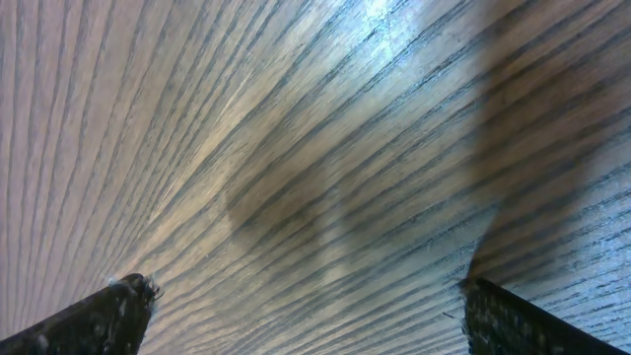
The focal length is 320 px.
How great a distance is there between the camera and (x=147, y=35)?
108 mm

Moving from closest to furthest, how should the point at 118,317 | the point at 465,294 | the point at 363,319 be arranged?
the point at 118,317, the point at 465,294, the point at 363,319

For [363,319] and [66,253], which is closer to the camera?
[363,319]

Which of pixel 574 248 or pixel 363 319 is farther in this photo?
pixel 363 319

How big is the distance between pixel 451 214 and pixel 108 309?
0.093 m

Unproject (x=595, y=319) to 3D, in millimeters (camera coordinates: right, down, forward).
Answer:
(80, 41, 90)

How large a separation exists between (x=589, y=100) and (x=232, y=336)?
171 millimetres

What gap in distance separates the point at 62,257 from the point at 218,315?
121mm

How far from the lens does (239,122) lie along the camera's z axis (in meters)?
0.108

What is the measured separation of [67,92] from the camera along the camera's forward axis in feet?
0.445

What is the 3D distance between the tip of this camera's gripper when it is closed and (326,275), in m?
0.027

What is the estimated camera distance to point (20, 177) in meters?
0.181

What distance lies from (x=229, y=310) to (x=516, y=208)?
0.131 metres

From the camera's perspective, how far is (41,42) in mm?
129

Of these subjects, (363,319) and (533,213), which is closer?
(533,213)

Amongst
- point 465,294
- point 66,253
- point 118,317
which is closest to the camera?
point 118,317

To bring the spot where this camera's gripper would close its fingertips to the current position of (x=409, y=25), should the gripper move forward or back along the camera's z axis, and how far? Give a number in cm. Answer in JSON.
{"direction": "back", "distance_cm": 1.7}

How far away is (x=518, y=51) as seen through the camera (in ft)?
0.235

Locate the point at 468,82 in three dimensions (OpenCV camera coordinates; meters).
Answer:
(0.038, -0.023, 0.078)

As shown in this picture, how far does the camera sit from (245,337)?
6.27 inches

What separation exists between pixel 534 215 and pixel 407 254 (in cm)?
3.8

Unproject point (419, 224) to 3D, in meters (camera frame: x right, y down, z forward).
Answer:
(0.033, 0.015, 0.098)

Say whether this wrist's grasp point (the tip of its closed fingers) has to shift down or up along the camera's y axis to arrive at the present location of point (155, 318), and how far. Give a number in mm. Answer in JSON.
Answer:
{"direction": "down", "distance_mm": 49}

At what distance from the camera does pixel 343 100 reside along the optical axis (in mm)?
91

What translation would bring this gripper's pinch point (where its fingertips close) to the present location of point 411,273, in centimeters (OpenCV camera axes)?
(3.3, -0.2, 1.2)

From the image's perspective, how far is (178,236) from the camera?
14.7 centimetres

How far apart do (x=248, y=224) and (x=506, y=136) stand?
0.301 ft
